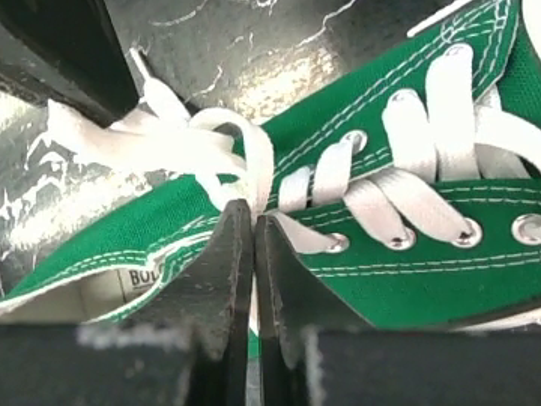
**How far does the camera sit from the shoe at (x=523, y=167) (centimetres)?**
14.4

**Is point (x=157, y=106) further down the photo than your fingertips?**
no

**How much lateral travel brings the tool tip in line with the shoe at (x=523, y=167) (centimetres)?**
right: 6.6

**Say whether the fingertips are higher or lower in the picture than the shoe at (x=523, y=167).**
lower

